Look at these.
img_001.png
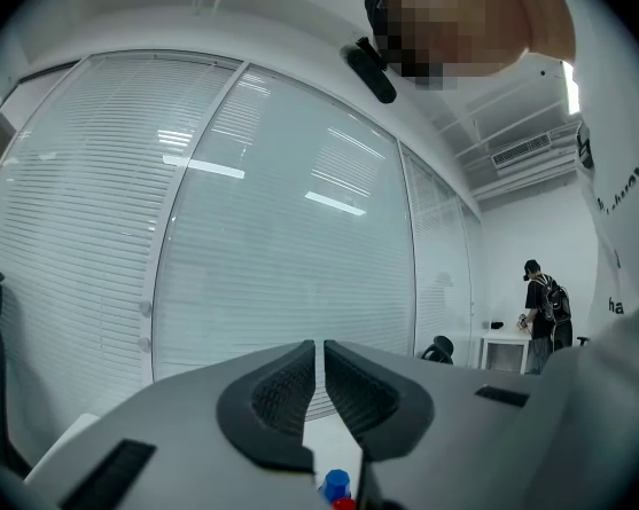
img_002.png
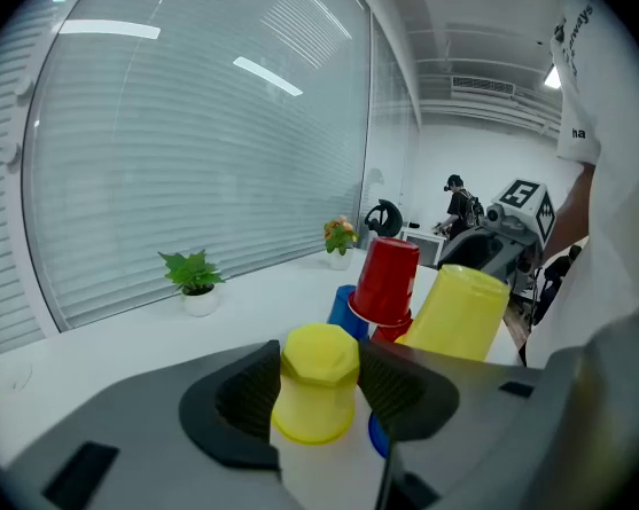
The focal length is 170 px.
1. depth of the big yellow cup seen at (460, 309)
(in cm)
~8.0 cm
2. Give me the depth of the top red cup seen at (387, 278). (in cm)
~15.0 cm
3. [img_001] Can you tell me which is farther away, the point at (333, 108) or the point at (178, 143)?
the point at (333, 108)
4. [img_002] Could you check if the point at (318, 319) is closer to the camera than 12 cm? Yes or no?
no
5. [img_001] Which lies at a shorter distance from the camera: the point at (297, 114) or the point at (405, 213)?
the point at (297, 114)
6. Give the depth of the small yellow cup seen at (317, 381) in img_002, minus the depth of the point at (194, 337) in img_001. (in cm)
-28.2 cm
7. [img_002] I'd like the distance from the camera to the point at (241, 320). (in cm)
~24.6 cm
